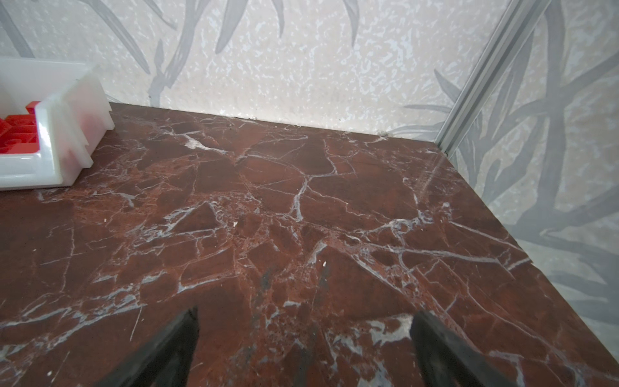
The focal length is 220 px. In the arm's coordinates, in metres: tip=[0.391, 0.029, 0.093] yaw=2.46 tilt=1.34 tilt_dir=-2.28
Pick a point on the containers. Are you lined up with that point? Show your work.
Containers: at (50, 147)
Going straight down, the gripper lands at: (284, 375)
Error right in the picture: about -0.233 m
Error up in the picture: about 0.146 m
Picture right, in the arm's axes = (cos(yaw), sin(yaw)) = (cos(2.46), sin(2.46)) = (-0.777, 0.630)
Picture up, in the arm's axes = (-sin(yaw), cos(yaw)) = (-0.630, -0.777)
Move = error right * picture right + error up * picture up = -0.233 * (-0.777, 0.630) + 0.146 * (-0.630, -0.777) = (0.089, -0.260) m
New position = tip + move = (0.391, 0.029) + (0.089, -0.260) = (0.480, -0.231) m
Length of the move = sqrt(0.089^2 + (-0.260)^2) = 0.275 m
Lined up (within 0.02 m)? 0.275 >= 0.02, so no
